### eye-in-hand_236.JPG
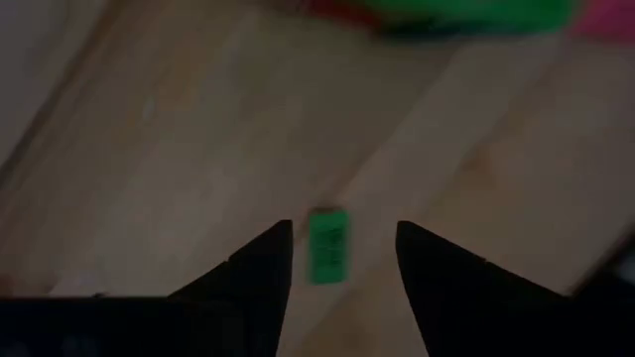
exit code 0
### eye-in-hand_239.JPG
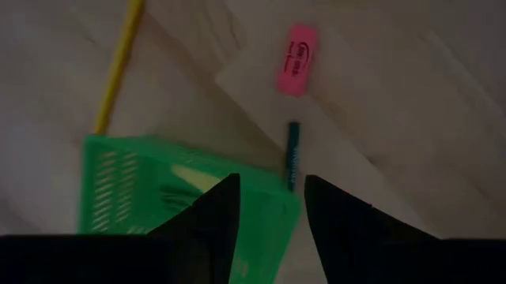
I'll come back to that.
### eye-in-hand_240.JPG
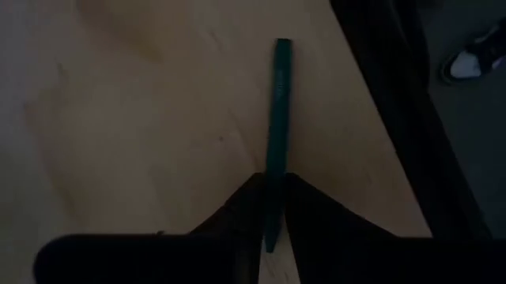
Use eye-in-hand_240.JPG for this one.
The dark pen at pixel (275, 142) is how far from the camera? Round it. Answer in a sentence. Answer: The depth is 10cm.
